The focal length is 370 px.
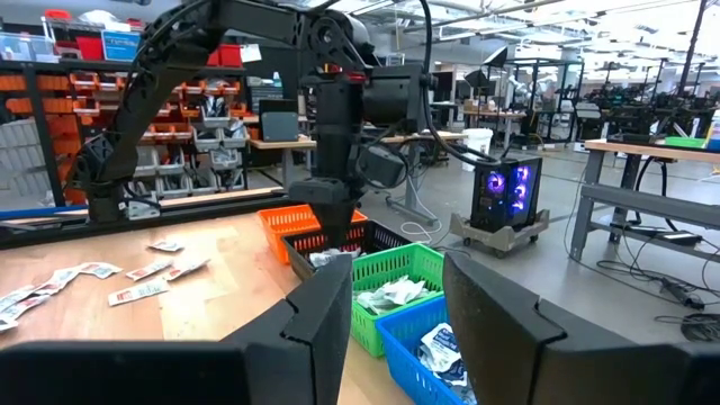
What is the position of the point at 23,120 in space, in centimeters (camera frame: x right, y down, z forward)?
(-189.3, -46.6, 202.0)

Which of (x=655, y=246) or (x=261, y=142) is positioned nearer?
(x=261, y=142)

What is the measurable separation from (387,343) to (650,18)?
582.0 cm

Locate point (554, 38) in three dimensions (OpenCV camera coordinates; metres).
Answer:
(2.498, -2.145, 4.688)

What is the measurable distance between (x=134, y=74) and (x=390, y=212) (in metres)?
2.547

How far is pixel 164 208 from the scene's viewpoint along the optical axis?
2.365 ft

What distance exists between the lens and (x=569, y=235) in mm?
2625

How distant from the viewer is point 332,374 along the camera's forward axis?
0.074m

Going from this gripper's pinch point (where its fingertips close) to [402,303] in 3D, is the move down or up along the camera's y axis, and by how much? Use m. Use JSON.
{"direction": "down", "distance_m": 0.088}

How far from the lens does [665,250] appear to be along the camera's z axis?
242.8cm

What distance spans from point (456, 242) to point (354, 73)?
2194 mm

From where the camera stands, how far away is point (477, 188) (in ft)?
7.756

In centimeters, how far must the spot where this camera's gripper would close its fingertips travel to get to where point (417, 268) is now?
37.3

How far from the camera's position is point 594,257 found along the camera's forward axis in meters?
2.308

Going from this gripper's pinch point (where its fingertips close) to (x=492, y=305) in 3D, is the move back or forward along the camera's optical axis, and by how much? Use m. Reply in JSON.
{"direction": "back", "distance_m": 0.035}

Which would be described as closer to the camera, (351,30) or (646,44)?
(351,30)

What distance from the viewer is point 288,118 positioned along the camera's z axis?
87.14 inches

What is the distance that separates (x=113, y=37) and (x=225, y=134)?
67.1cm

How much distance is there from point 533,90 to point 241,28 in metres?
4.969

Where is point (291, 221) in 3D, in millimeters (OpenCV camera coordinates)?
(-119, 29, 626)

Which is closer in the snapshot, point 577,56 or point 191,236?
point 191,236

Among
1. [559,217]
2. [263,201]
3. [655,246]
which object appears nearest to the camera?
[263,201]

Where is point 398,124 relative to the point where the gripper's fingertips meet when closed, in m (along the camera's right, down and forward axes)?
(0.032, -0.108, 0.302)

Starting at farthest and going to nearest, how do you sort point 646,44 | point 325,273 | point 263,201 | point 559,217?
point 646,44 → point 559,217 → point 263,201 → point 325,273

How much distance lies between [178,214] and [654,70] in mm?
5797

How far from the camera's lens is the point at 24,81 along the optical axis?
1.897 meters

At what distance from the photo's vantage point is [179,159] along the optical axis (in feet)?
6.830
